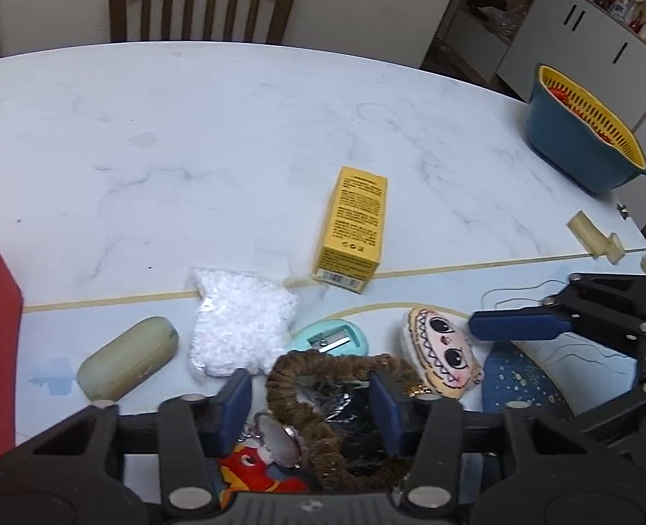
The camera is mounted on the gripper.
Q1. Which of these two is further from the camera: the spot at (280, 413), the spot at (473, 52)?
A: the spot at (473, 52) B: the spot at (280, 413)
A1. A

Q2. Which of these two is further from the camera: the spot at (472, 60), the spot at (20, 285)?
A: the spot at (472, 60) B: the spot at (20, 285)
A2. A

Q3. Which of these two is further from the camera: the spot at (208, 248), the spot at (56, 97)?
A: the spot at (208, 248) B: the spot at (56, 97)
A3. B

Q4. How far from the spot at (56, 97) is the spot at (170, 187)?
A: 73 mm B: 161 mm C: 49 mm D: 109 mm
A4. B

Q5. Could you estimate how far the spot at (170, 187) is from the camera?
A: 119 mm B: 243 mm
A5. B

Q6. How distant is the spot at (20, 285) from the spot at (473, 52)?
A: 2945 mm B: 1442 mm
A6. A

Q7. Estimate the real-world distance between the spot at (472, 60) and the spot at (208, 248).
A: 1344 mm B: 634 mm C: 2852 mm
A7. C

